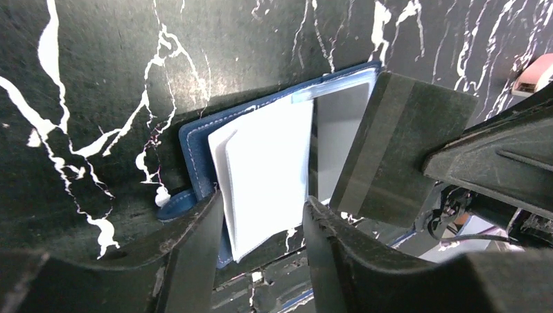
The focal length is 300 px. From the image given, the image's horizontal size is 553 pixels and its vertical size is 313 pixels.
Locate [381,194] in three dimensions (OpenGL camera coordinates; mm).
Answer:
(63, -23, -182)

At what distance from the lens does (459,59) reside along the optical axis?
0.965 ft

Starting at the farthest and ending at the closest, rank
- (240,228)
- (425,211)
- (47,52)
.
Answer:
1. (425,211)
2. (240,228)
3. (47,52)

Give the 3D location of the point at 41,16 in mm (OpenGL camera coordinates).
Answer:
(-88, 52, -108)

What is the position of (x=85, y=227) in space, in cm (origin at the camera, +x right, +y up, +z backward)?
(-9.8, -3.6, -14.7)

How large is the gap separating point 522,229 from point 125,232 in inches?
18.37

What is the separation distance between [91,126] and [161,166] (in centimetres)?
3.9

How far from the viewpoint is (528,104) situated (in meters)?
0.162

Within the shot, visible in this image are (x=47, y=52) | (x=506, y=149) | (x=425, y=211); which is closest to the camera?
(x=47, y=52)

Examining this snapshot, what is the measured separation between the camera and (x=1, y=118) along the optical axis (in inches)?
4.41

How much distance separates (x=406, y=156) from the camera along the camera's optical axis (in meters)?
0.172

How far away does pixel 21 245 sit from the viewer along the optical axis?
0.133 metres

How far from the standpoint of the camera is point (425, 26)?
9.60 inches

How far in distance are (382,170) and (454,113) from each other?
4.7cm

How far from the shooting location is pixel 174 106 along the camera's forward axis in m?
0.151

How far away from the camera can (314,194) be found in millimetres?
224

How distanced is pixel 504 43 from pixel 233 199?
1.144 feet

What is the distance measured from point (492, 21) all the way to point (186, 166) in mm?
326

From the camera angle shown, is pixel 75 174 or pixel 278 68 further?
pixel 278 68

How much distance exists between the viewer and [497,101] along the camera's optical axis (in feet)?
1.283

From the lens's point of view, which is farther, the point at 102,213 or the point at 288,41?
the point at 288,41

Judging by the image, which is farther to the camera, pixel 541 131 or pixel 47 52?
pixel 541 131

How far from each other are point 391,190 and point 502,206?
1.129 ft
